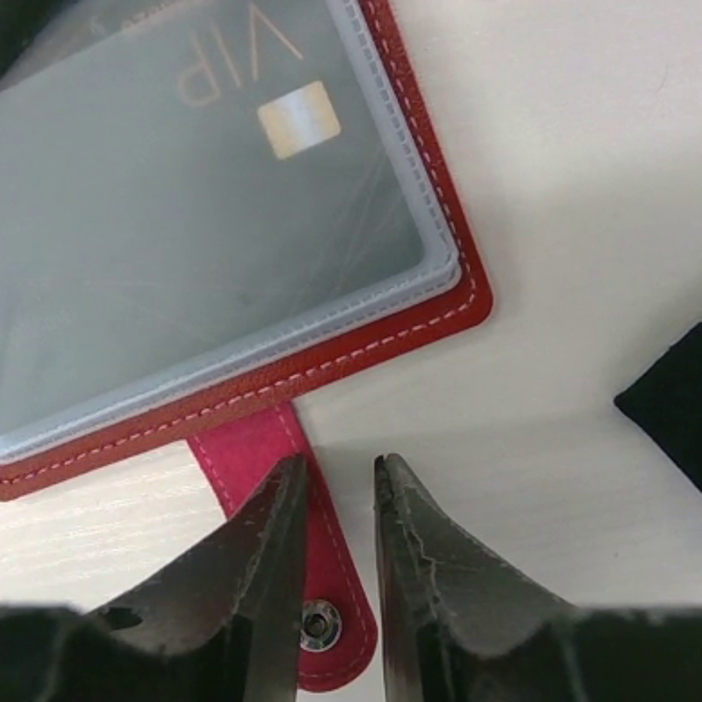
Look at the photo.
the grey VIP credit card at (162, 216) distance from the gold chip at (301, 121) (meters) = 0.026
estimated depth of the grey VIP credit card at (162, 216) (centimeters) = 12.3
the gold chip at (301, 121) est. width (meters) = 0.011
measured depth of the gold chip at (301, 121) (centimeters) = 11.8
